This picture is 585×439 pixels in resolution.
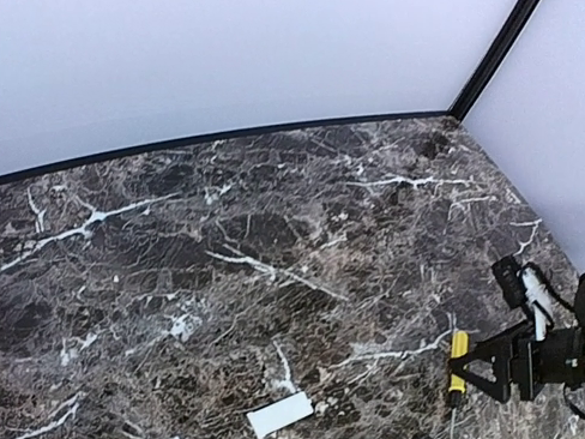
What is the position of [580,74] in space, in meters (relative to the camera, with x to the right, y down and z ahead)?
(0.574, -0.289, 0.647)

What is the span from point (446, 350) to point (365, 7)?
1.568ft

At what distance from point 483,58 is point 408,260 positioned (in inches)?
21.97

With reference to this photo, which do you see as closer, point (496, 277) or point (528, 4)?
point (496, 277)

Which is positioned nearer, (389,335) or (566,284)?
(389,335)

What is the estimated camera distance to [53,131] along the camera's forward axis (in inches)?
17.28

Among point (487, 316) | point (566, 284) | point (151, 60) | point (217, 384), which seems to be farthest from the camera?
point (566, 284)

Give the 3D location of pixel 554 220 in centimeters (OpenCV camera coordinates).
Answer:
(56.5, -0.7, 76.6)

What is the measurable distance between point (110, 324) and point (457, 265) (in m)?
0.458

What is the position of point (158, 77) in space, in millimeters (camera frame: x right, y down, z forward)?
(-161, -178, 470)

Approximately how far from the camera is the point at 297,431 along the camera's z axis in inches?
13.84

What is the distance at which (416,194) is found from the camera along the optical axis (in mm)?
626

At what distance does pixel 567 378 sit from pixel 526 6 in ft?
2.374

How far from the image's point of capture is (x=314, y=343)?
41.6 cm

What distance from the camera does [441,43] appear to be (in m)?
0.696

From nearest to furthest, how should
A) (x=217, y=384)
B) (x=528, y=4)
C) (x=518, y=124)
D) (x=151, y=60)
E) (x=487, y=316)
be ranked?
1. (x=217, y=384)
2. (x=151, y=60)
3. (x=487, y=316)
4. (x=528, y=4)
5. (x=518, y=124)

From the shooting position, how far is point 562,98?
69.5 cm

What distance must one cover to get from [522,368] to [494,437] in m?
0.131

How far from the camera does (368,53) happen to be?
627mm

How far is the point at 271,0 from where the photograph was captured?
46.4 centimetres

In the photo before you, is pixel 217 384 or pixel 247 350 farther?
pixel 247 350

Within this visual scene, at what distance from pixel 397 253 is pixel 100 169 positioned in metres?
0.396

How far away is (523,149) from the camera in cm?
80.5
